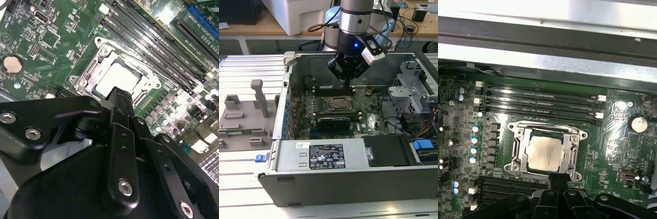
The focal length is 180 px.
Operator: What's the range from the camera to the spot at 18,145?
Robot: 6.6 centimeters
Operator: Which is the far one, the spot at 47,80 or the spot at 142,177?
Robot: the spot at 47,80
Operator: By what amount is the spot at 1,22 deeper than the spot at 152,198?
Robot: 11.7 centimeters
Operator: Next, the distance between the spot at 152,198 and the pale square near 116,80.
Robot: 16.7 centimeters
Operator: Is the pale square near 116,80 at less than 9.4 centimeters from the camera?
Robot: no
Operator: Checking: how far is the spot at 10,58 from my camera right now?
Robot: 20.2 centimeters
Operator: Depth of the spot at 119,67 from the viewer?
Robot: 21.6 centimeters
